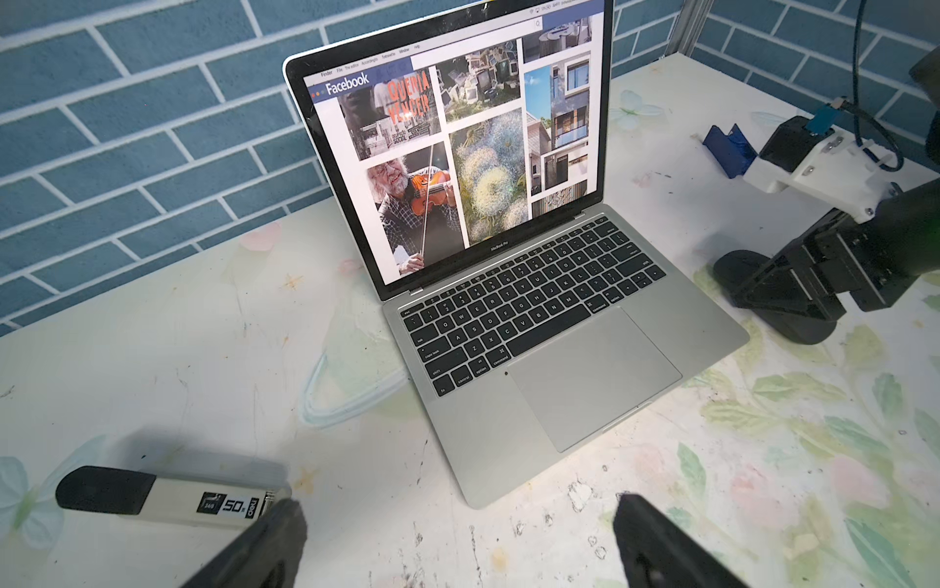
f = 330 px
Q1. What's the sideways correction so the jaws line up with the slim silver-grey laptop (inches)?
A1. 3.5 to the right

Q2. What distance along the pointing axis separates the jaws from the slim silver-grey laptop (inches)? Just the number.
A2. 9.4

